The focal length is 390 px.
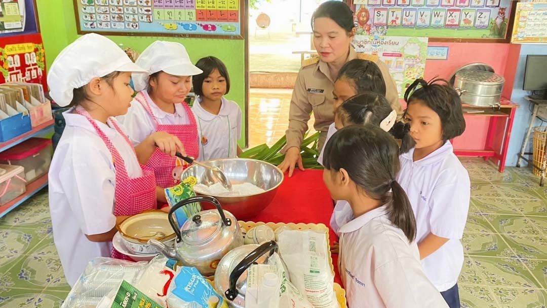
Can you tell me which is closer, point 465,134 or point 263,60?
point 465,134

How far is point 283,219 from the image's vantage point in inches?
55.9

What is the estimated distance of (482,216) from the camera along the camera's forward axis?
3.27 metres

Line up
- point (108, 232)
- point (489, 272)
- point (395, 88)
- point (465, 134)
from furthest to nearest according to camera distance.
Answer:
point (465, 134), point (489, 272), point (395, 88), point (108, 232)

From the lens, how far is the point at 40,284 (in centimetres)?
235

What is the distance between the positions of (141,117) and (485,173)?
12.5ft

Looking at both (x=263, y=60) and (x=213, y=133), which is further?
(x=263, y=60)

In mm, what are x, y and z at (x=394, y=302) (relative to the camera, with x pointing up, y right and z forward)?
(-364, 298, 955)

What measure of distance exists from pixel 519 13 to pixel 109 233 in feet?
14.0

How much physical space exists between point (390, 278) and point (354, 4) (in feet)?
11.9

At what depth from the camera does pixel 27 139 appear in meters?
3.46

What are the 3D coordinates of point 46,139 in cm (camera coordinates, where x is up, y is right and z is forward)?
(13, -207, 356)

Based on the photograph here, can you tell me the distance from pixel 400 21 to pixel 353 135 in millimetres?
3469

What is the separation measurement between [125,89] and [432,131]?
44.0 inches

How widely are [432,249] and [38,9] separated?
4.23 meters

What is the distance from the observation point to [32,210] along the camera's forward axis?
327cm

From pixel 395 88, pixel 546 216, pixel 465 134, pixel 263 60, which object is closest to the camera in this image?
pixel 395 88

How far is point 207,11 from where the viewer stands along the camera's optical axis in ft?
13.6

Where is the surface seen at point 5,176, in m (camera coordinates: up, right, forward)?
(-0.17, -2.02, 2.93)

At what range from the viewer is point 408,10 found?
4.07m

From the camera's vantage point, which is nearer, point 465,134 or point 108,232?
point 108,232

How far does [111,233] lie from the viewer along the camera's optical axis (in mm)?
1272

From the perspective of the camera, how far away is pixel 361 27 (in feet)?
13.5
